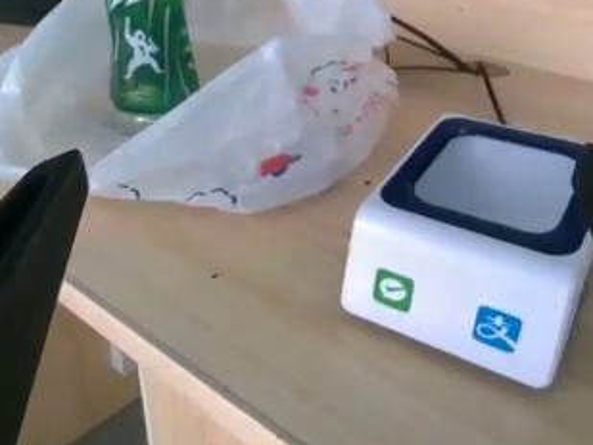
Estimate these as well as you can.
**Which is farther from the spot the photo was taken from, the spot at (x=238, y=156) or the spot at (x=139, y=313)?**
the spot at (x=238, y=156)

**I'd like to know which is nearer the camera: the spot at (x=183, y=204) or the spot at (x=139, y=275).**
the spot at (x=139, y=275)

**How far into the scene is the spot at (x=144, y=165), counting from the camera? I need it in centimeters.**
34.2 cm

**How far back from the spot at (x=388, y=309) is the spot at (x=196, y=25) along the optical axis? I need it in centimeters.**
28.8 cm

